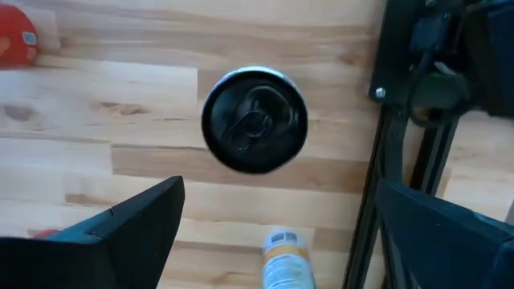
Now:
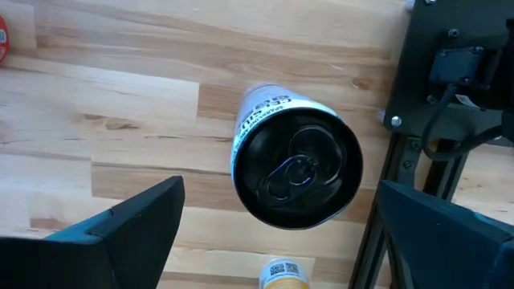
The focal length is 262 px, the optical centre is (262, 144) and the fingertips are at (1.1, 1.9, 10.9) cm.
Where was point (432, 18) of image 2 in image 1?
out of view
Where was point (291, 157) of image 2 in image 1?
[245, 114]
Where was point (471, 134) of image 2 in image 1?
[460, 101]
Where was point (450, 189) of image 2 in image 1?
[442, 157]
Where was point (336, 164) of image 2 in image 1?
[284, 116]
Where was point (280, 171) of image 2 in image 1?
[239, 126]
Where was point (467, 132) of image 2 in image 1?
[455, 99]
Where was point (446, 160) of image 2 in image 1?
[435, 126]
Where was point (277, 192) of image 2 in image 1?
[238, 143]
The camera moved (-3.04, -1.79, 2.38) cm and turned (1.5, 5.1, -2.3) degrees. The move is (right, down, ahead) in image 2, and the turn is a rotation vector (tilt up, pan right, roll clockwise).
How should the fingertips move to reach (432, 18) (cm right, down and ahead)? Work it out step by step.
Same point in image 1: out of view, so can't triangulate
Depth by eye ≈ 22.2 cm
Right of the camera ≈ 14.6 cm
Down from the camera ≈ -10.9 cm
Offset = (right, down, depth) − fingertips = (14.6, -10.9, 22.2) − (1.1, 1.9, 10.9) = (13.5, -12.8, 11.3) cm
Would the fingertips close on that exact spot? no
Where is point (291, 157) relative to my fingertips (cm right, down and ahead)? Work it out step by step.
Same point in image 1: (245, 114)
Lens distortion: small
With the camera's turn undone = (245, 114) rotated by (-1.5, -5.1, 2.3) degrees = (223, 120)
Disparity in x = 223 − 291 = -68 px
Pixels from centre = 223 − 262 = -39 px
Depth = (focal length × move right − pixels from centre × move ahead) / disparity = (262 × (-3.04) − (-39) × 2.38) / (-68) = (-796.48 − (-92.82)) / (-68) = -703.66 / (-68) = 10.3 cm
Right of the camera = (x − centre x) × depth / focal length = (291 − 262) × 10.3 / 262 = 1.1 cm
Down from the camera = (y − centre y) × depth / focal length = (157 − 144) × 10.3 / 262 = 0.5 cm
Offset = (right, down, depth) − fingertips = (1.1, 0.5, 10.3) − (1.1, 1.9, 10.9) = (0.0, -1.4, -0.6) cm
Would the fingertips close on that exact spot? maybe
